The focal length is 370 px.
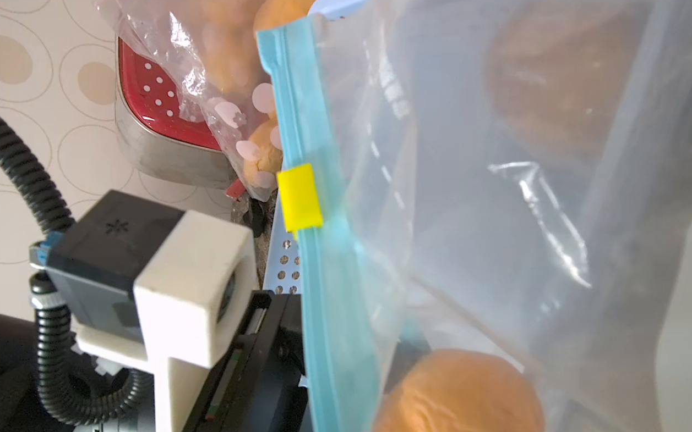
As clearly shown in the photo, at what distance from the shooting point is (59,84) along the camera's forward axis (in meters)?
0.563

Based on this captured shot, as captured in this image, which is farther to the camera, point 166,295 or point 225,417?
point 225,417

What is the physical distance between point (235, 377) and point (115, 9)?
0.268 metres

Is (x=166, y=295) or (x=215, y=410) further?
(x=215, y=410)

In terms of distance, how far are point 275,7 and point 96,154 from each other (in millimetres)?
437

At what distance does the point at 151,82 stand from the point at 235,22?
15.3cm

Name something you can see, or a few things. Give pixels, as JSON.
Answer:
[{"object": "yellow slider", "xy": [299, 197]}]

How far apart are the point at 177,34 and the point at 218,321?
10.94 inches

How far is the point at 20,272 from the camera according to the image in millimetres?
554

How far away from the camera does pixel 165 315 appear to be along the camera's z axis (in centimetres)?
9.9

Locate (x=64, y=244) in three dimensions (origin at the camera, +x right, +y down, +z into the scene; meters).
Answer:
(-0.077, 0.008, 0.098)

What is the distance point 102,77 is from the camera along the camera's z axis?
593mm

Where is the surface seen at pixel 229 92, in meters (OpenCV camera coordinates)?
(-0.104, -0.101, 0.339)

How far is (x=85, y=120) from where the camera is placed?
23.05 inches

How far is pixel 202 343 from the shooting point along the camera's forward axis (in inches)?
4.07

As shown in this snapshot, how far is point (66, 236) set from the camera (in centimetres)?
10.0

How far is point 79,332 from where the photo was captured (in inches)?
4.40
